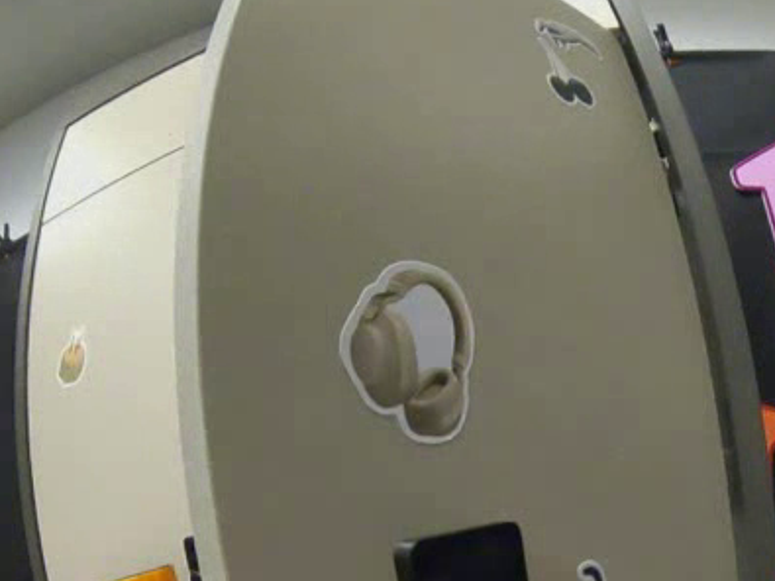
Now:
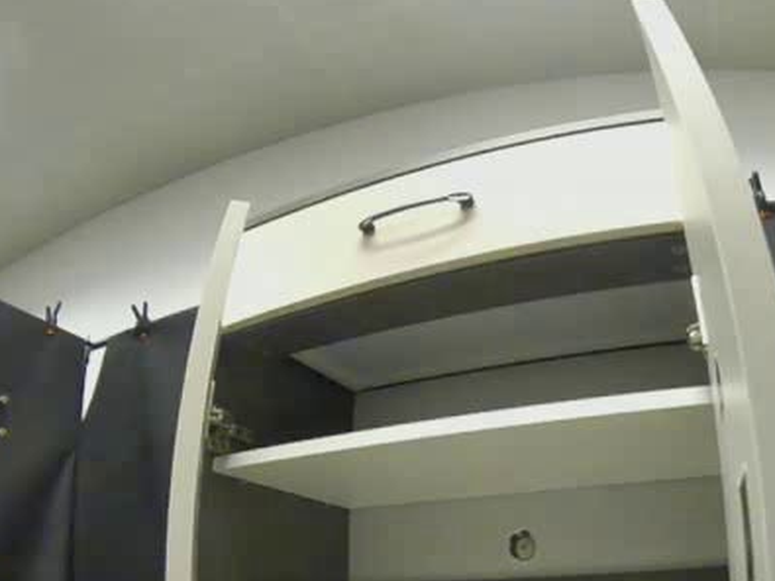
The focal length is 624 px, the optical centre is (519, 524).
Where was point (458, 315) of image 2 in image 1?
hidden
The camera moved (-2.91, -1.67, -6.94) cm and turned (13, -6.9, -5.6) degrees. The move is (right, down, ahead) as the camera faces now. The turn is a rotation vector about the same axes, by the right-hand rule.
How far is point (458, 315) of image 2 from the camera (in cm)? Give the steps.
In image 1: hidden, so can't triangulate
Depth by eye ≈ 59.2 cm
